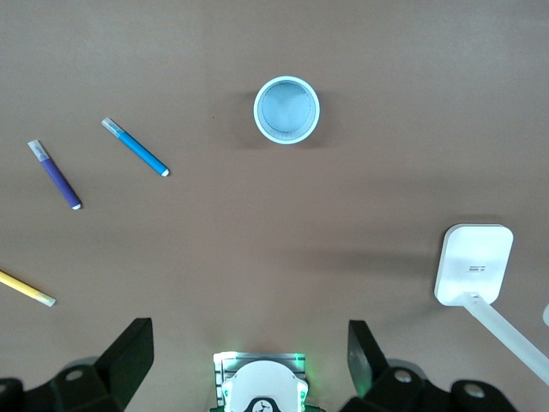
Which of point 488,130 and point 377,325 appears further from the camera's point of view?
point 377,325

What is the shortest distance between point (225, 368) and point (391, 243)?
0.45 m

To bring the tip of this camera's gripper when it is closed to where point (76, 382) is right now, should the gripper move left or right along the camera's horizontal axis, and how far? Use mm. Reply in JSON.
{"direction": "left", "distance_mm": 51}

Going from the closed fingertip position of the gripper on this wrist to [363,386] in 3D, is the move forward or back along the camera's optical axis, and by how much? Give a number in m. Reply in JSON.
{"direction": "back", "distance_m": 0.042}

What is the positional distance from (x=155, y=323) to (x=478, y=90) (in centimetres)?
73.3

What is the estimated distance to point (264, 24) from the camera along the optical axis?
19.79 inches

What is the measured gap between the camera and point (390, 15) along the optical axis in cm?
49.7

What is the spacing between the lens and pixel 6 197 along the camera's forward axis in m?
0.60

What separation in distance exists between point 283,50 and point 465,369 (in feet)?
2.44

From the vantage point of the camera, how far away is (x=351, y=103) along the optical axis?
539 millimetres

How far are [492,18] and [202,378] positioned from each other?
33.84 inches

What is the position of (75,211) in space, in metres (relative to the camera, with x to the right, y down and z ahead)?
(-0.370, 0.008, 0.605)

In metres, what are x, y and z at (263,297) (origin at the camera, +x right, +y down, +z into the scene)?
(-0.025, 0.179, 0.660)

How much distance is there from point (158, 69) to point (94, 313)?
499 mm

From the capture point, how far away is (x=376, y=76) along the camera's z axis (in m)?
0.53

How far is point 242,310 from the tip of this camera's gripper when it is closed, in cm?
53.1

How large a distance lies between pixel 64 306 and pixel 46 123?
36.8 cm

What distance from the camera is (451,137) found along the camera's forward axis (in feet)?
1.82

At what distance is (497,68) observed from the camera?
51.9 centimetres

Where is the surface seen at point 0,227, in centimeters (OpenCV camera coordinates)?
(-51.8, 3.7, 61.6)

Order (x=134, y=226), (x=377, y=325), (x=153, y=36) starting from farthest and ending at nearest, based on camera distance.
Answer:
(x=377, y=325) > (x=134, y=226) > (x=153, y=36)

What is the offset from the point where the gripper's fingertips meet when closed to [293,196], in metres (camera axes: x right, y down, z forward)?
(0.041, -0.078, 0.428)

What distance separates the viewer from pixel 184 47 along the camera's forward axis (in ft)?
1.69

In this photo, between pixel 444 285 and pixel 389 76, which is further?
pixel 444 285

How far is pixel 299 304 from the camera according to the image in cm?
66.4

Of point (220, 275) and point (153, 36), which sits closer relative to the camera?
point (153, 36)

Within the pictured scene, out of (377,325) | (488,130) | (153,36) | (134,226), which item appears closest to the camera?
(153,36)
